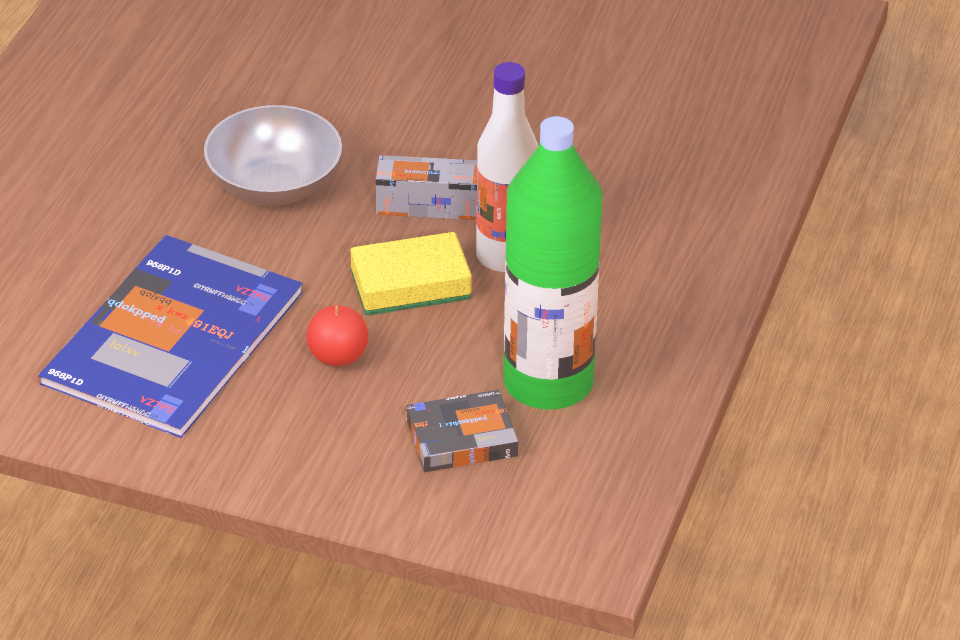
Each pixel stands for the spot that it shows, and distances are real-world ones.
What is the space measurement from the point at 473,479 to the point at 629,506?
0.488 ft

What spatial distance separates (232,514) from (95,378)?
21.9 cm

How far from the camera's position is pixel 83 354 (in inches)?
113.75

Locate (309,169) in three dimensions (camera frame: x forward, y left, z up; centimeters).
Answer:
(311.1, 17.8, 15.7)

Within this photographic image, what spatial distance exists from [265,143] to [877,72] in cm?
167.5

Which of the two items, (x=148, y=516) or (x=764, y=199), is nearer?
(x=764, y=199)

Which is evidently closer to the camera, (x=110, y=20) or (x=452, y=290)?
(x=452, y=290)

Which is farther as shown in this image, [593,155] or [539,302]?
[593,155]

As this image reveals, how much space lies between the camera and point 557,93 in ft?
10.568

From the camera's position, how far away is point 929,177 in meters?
4.381

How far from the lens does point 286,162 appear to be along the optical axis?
122.93 inches

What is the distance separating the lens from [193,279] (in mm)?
2972

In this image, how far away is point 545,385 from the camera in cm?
283.5

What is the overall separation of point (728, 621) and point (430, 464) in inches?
40.86

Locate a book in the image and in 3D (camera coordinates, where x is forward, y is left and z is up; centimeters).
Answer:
(171,335), at (291.1, 30.2, -1.5)

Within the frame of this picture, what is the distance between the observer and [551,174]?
8.820ft

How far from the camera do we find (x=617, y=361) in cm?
290.7

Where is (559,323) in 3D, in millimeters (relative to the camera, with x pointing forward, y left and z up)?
(2781, -74, -3)
